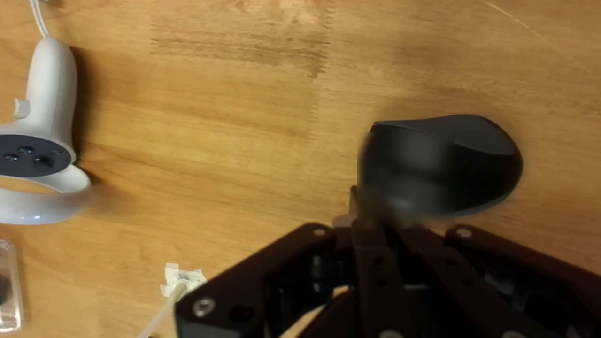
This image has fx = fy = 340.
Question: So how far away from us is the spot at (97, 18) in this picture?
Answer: 0.265 metres.

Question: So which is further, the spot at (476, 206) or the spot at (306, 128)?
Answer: The spot at (306, 128).

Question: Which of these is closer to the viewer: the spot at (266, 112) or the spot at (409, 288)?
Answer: The spot at (409, 288).

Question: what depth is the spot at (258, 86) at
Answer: 0.254 metres.

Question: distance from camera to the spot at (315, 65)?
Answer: 0.242 metres.

